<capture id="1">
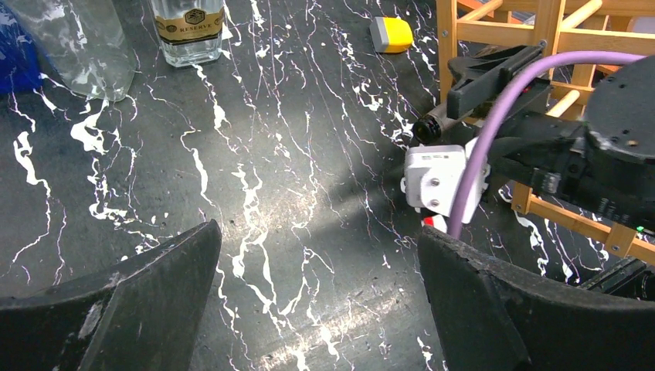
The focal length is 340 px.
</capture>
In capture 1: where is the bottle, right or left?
left
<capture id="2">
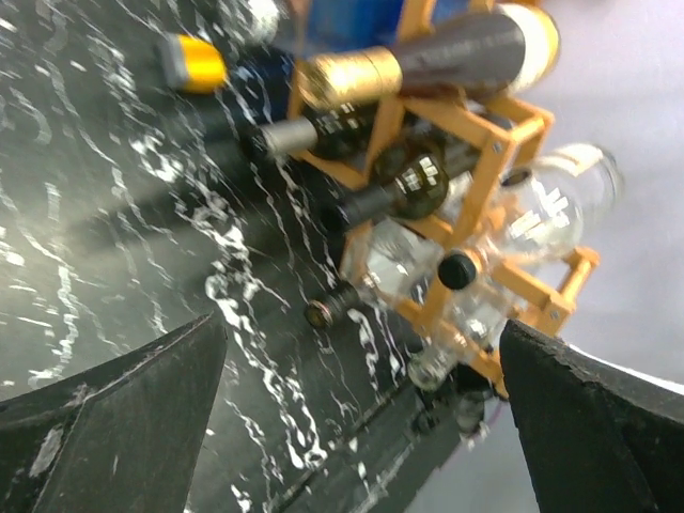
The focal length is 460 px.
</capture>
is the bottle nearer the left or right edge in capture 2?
right
